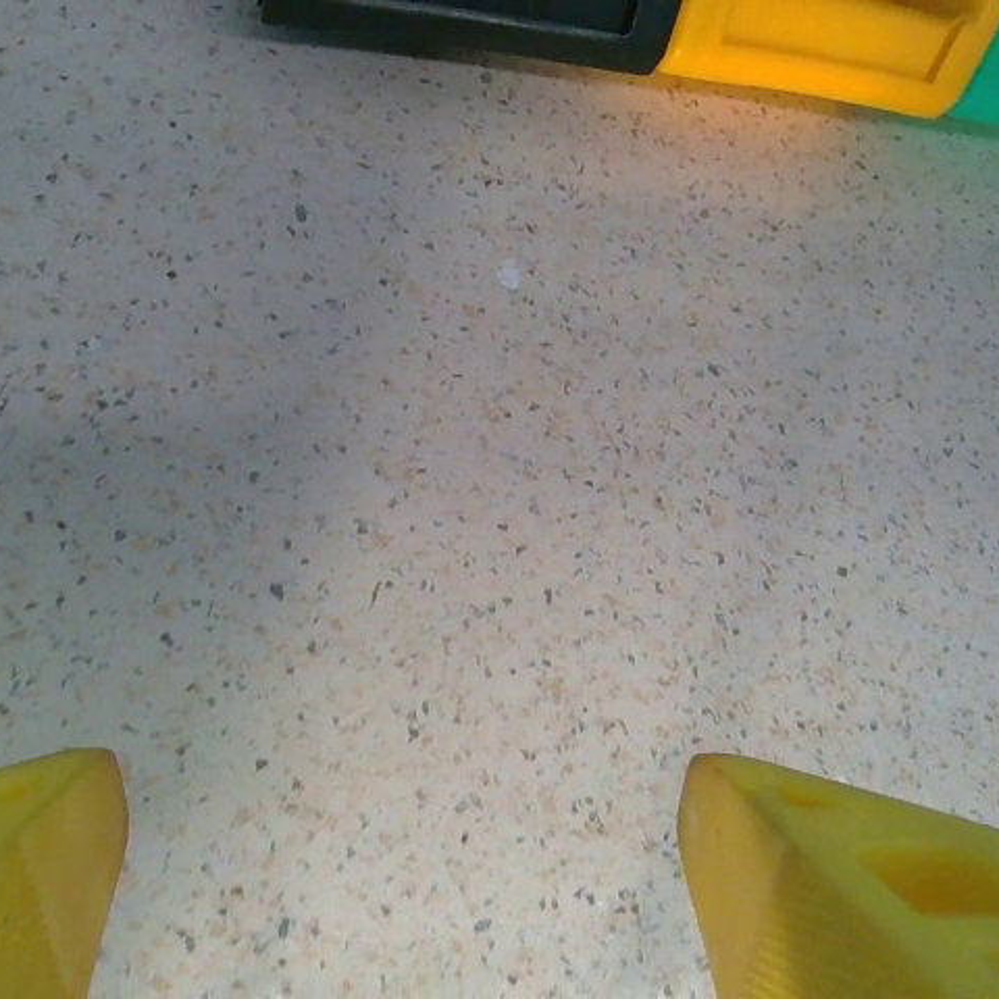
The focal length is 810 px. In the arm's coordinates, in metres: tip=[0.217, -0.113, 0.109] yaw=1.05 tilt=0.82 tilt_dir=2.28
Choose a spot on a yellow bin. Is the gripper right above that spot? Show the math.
Yellow bin: at (904, 57)
Where the gripper would land: (255, 768)
Error right in the picture ≈ 0.194 m
Error up in the picture ≈ 0.222 m
Picture right, in the arm's axes = (cos(yaw), sin(yaw)) = (cos(1.05), sin(1.05)) = (0.498, 0.867)
Picture up, in the arm's axes = (-sin(yaw), cos(yaw)) = (-0.867, 0.498)
Move = error right × picture right + error up × picture up = 0.194 × (0.498, 0.867) + 0.222 × (-0.867, 0.498) = (-0.096, 0.279) m
Target = tip + move = (0.217, -0.113) + (-0.096, 0.279) = (0.121, 0.166) m
Distance to move = √((-0.096)² + 0.279²) = 0.295 m
Lined up (within 0.02 m)? 0.295 ≥ 0.02, so no
